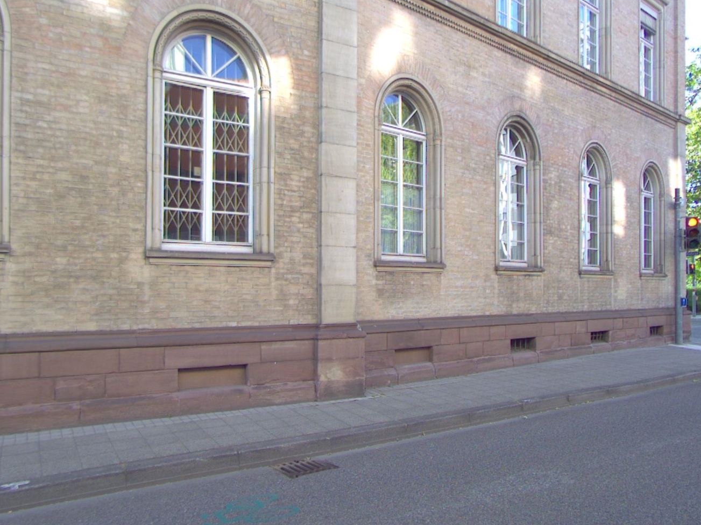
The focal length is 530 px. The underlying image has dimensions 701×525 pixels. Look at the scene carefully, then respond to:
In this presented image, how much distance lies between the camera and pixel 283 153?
6.73 m

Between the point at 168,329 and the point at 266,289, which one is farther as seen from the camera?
the point at 266,289

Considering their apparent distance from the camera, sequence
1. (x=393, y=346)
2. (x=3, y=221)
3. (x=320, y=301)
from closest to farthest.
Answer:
(x=3, y=221), (x=320, y=301), (x=393, y=346)

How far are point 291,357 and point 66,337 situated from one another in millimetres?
2571

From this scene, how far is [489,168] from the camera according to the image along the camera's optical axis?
9815mm

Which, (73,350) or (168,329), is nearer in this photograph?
(73,350)

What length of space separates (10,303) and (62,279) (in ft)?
1.73

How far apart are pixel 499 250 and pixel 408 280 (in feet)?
9.79

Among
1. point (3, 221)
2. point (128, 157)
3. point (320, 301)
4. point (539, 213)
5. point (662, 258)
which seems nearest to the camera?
point (3, 221)

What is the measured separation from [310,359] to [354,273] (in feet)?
5.06

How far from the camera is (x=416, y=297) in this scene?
27.8 feet

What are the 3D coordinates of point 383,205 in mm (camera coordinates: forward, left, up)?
(8564, -530, 875)

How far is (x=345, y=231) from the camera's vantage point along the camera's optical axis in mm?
7116

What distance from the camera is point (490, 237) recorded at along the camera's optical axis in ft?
32.1

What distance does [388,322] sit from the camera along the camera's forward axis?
26.2 ft

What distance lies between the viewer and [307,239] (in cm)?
687

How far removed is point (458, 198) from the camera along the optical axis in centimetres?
925

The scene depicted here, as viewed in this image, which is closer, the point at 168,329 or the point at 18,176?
the point at 18,176

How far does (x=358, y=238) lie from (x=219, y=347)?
263 cm

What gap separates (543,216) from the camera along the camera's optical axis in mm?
10976

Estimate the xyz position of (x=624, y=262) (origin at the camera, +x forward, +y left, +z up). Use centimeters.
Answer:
(1334, -669, 0)

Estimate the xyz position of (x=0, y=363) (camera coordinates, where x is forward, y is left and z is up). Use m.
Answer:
(5.01, 3.44, -0.96)

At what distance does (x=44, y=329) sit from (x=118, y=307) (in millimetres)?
735
